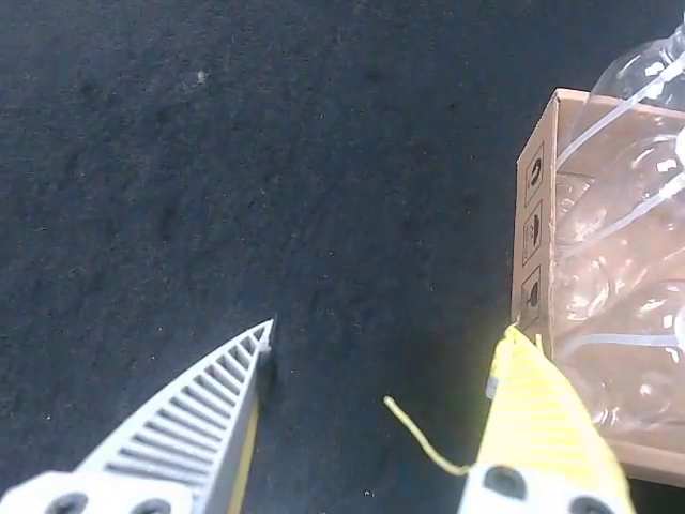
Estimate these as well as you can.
### Does pixel (329, 36) appear deeper in the image than pixel (163, 379)? (yes/no)
Yes.

### dist pixel (569, 108) to pixel (132, 196) in centimeters?
21.4 cm.

### What is the distance between the camera and pixel (227, 199) in centimeters?
25.5 cm.

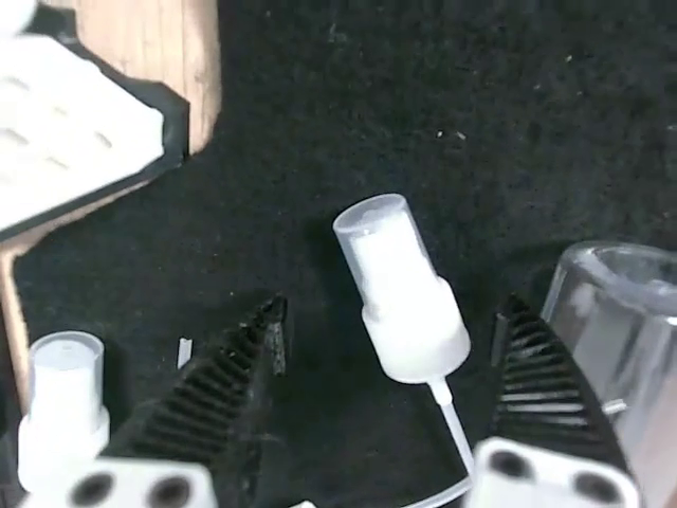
### Does pixel (310, 458) appear deeper in the image than pixel (343, 280)? (yes/no)
Yes.

### dist pixel (205, 161) to pixel (58, 449) in centimeters?
9.0 cm.

### What is the distance between the camera and pixel (58, 449) in centimeters?
13.3 cm.

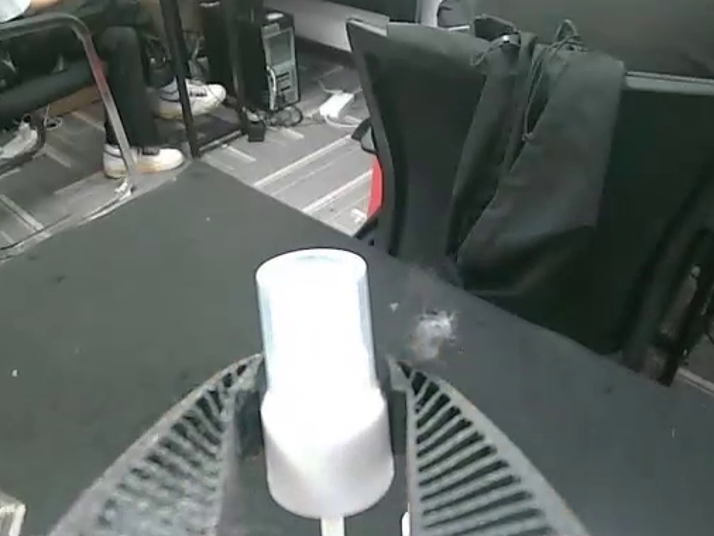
### Does pixel (174, 256) appear deeper in the image than pixel (92, 162)? (yes/no)
No.

### dist pixel (270, 220) to pixel (112, 284) in centimeters?
16.9 cm.

### What is the distance between the camera and pixel (270, 220) in centimeters?
67.7 cm.

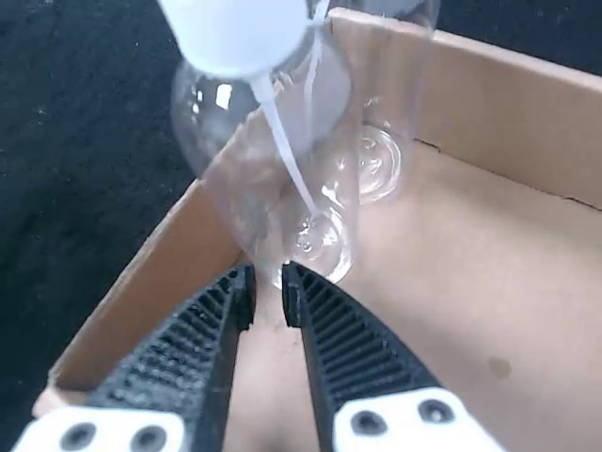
### Does pixel (190, 284) appear deeper in the image than pixel (395, 410)? (yes/no)
Yes.

### dist pixel (463, 64) to pixel (134, 307) in centimeters?
12.6 cm.

### What is the distance between the camera and pixel (205, 209) in centimeters?
14.0 cm.

